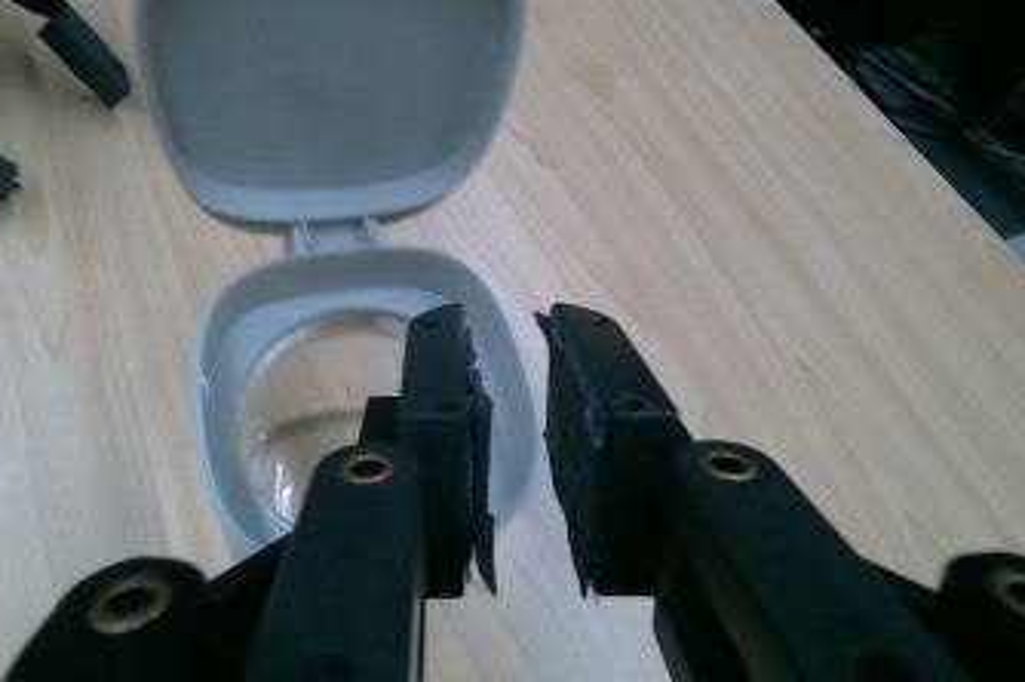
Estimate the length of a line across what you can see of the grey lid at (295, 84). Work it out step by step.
Physical size ≈ 8.0 cm
Opposite edges: (145, 84), (507, 84)
Apparent size = 507 - 145 = 362 px
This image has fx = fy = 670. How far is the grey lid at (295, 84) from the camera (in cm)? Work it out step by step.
Depth = focal length * physical size / apparent size = 670 * 8.0 / 362 = 14.8 cm
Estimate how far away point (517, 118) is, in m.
0.354
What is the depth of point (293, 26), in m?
0.137
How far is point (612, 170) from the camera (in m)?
0.348
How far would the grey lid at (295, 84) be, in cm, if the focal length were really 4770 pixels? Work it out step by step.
Depth = focal length * physical size / apparent size = 4770 * 8.0 / 362 = 105.4 cm
